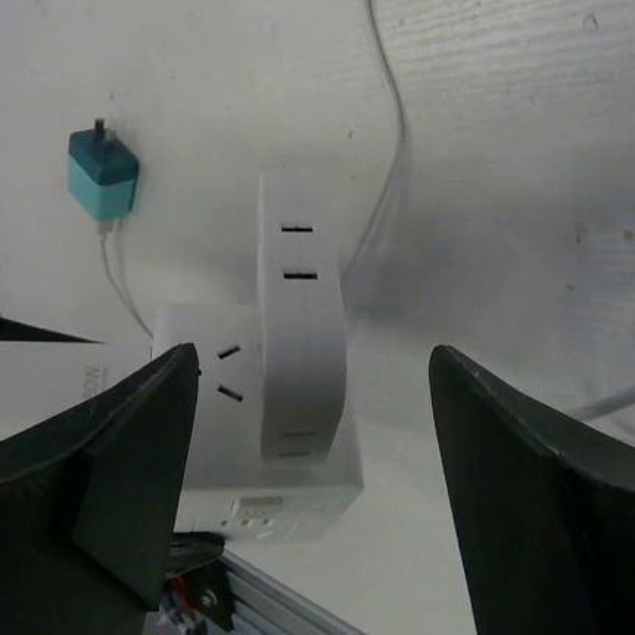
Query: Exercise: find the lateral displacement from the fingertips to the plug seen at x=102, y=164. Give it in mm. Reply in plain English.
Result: The arm's lateral step to align the jaws with the plug seen at x=102, y=164 is 129 mm left.
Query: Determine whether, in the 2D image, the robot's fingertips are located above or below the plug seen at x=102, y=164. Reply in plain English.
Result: In the 2D image, the robot's fingertips are below the plug seen at x=102, y=164.
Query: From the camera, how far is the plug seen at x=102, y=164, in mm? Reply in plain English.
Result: The plug seen at x=102, y=164 sits 347 mm from the camera.
